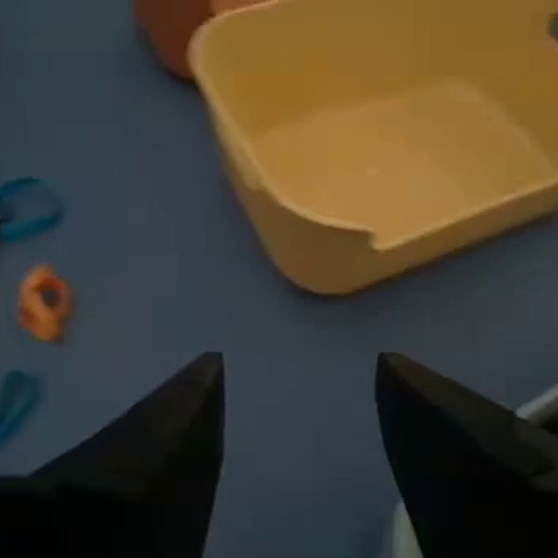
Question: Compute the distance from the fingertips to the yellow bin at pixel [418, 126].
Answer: Approx. 25.5 cm.

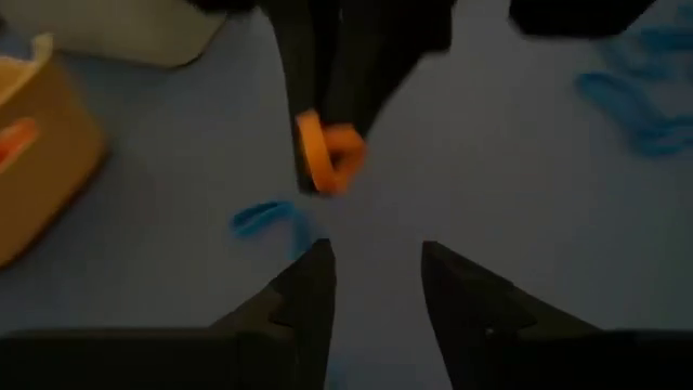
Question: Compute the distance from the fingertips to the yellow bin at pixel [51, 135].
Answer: Approx. 21.2 cm.

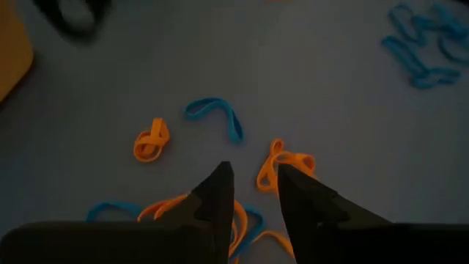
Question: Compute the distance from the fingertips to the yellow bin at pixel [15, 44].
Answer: Approx. 20.0 cm.

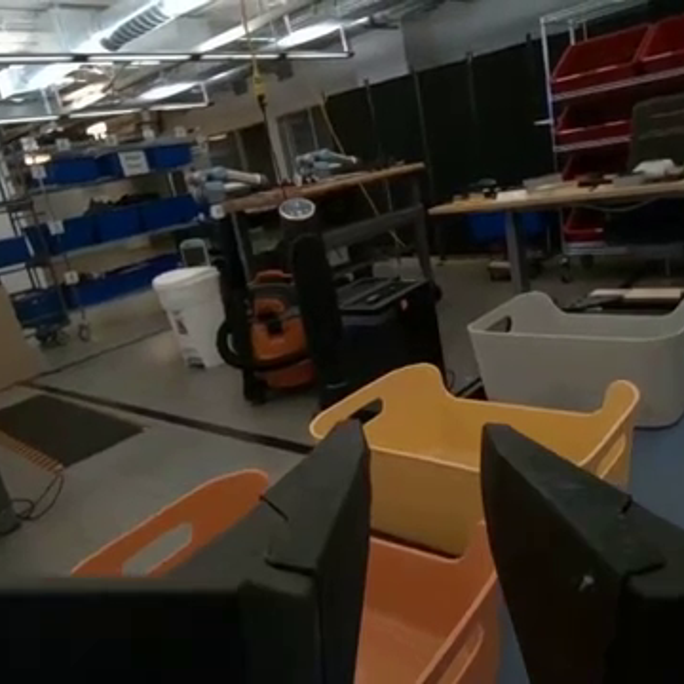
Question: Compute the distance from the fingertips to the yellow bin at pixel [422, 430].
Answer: Approx. 41.6 cm.

